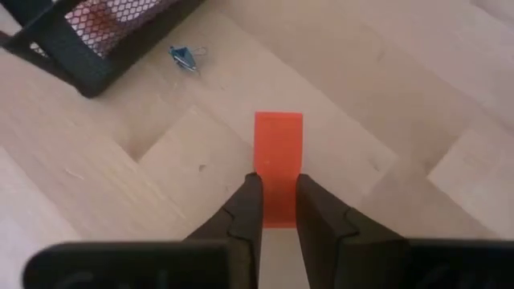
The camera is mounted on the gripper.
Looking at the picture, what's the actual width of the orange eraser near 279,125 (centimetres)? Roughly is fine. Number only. 2
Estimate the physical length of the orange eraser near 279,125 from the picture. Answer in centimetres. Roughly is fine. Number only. 4
